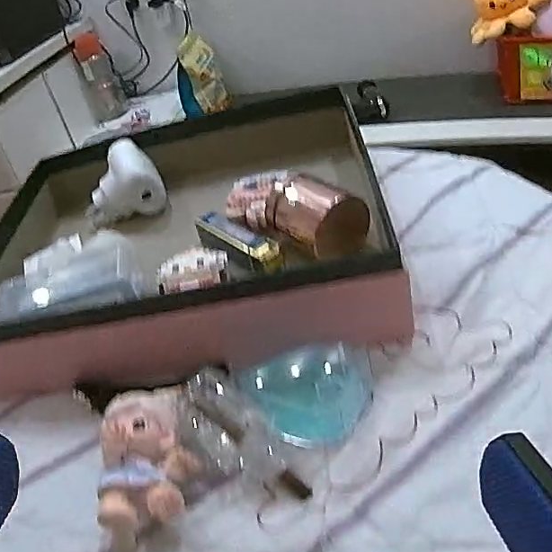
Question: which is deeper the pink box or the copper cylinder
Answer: the copper cylinder

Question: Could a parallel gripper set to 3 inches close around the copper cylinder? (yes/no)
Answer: yes

